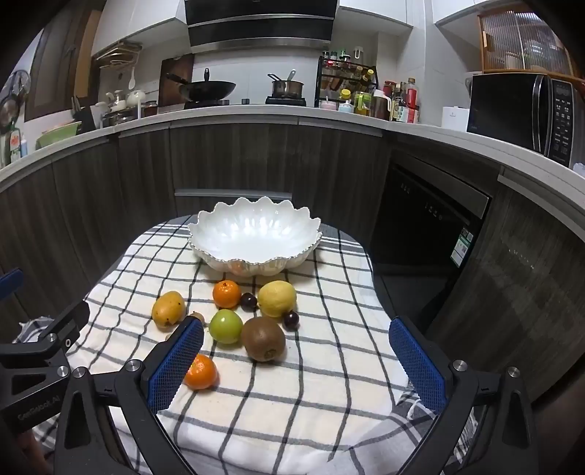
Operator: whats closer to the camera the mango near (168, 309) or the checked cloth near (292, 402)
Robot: the checked cloth
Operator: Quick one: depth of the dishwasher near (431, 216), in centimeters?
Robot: 54 cm
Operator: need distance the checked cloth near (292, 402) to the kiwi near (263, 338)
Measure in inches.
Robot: 4 in
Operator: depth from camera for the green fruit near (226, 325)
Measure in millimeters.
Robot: 275 mm
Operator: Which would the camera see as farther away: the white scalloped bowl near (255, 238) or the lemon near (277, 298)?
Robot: the white scalloped bowl
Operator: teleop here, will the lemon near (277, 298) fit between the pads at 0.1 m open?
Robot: yep
